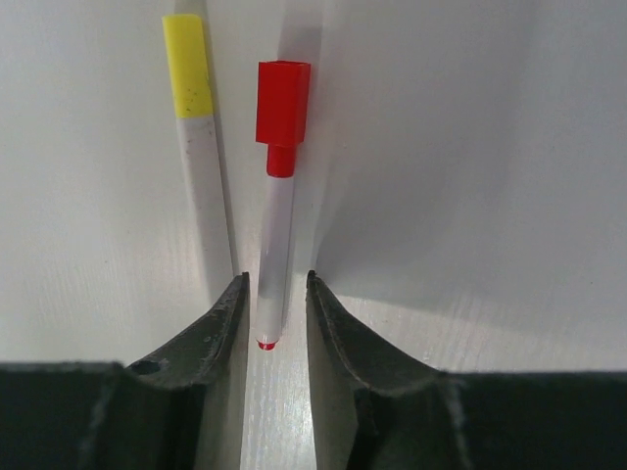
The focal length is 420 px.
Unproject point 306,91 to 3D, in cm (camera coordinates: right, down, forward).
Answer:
(-0.2, -4.2, 12.4)

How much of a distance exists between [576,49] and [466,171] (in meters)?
0.037

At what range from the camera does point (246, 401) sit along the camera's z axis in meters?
0.189

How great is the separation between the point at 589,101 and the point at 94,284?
0.656 feet

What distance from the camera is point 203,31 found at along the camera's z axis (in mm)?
130

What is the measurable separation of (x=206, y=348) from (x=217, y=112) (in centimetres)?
8.5

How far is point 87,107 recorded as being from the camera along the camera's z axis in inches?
6.15

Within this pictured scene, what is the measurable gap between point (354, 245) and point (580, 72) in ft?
0.247

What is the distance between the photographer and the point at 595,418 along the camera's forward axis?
0.034 m

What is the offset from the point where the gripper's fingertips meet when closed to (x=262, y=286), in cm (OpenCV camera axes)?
(-0.7, 0.2, 0.8)

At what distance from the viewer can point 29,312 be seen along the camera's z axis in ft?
0.727

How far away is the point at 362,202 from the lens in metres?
0.135

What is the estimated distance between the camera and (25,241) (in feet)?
0.656

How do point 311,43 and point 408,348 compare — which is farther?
point 408,348

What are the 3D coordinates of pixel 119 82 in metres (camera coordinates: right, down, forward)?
(-0.070, -0.055, 0.148)

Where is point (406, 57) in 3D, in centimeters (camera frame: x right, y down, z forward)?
(2.5, -4.8, 11.5)

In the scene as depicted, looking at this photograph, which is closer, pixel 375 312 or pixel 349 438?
pixel 349 438

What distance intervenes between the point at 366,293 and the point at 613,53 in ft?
0.303

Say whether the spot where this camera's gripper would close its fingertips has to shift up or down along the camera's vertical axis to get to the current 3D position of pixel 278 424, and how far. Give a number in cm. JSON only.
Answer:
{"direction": "down", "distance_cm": 6.8}

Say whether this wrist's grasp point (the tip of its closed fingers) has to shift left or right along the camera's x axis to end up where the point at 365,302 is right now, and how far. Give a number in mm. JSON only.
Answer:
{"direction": "right", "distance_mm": 30}

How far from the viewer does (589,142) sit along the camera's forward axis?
0.360 ft

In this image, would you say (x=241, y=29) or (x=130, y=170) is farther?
(x=130, y=170)

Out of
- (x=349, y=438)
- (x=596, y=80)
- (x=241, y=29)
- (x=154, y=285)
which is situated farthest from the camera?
(x=154, y=285)

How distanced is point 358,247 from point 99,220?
114 millimetres

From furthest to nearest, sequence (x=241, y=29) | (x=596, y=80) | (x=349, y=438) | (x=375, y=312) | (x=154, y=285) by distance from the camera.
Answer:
(x=154, y=285), (x=375, y=312), (x=241, y=29), (x=596, y=80), (x=349, y=438)

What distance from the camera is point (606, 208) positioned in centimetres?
11.4

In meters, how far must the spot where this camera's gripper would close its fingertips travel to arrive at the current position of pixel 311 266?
0.013
